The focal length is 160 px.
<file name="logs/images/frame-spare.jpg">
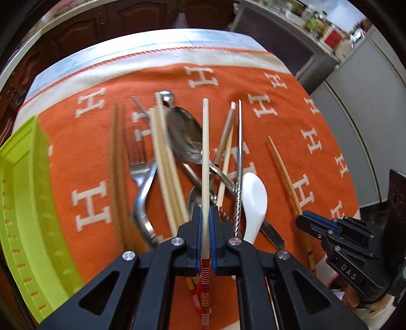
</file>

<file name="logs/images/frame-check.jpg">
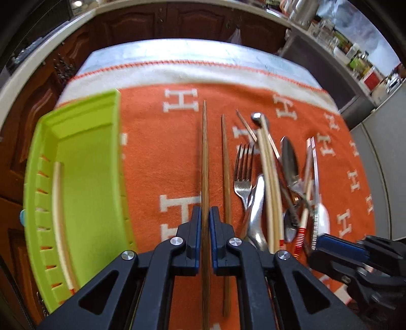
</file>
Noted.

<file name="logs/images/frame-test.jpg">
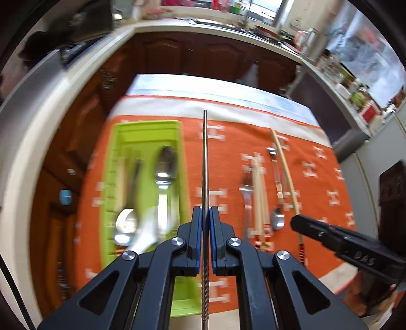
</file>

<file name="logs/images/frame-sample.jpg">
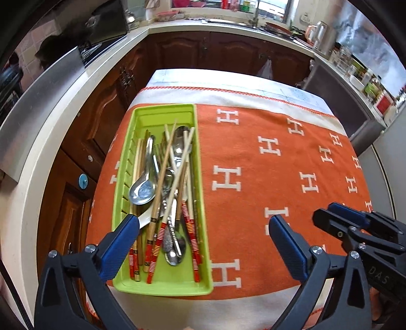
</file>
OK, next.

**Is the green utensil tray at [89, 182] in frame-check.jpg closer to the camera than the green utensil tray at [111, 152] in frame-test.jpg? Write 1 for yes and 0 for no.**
1

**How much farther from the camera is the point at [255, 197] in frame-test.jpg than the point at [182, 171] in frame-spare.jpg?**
4.1 inches

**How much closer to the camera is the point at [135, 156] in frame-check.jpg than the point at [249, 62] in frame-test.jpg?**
24.5 inches

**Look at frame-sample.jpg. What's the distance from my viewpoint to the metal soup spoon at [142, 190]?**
~8.4 inches

